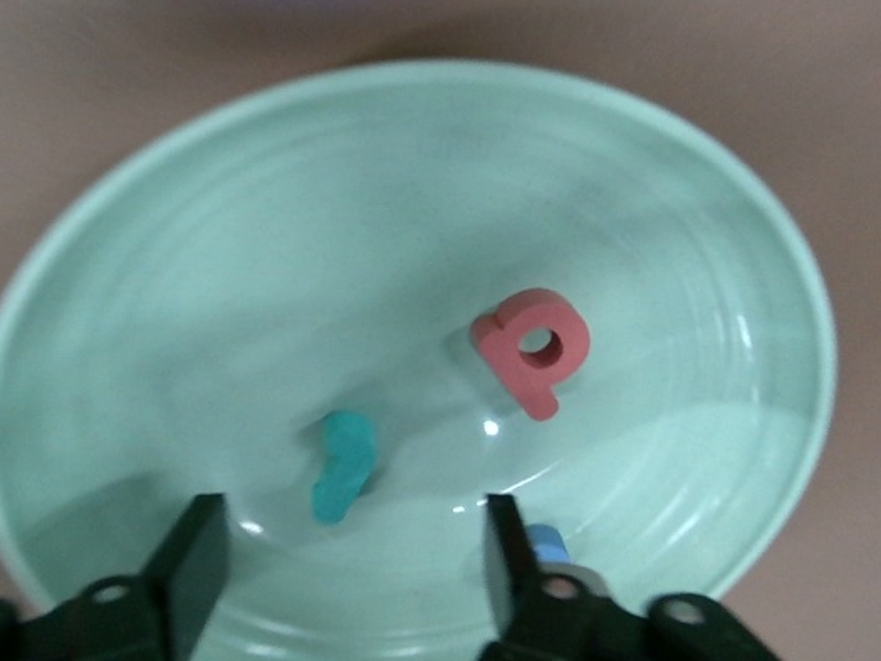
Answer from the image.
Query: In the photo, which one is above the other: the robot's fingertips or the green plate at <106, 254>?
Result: In the photo, the green plate at <106, 254> is above the robot's fingertips.
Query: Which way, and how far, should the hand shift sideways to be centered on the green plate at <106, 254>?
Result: 4.6 cm to the left, approximately.
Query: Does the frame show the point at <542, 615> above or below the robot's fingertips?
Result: The point at <542, 615> appears below the robot's fingertips in the frame.
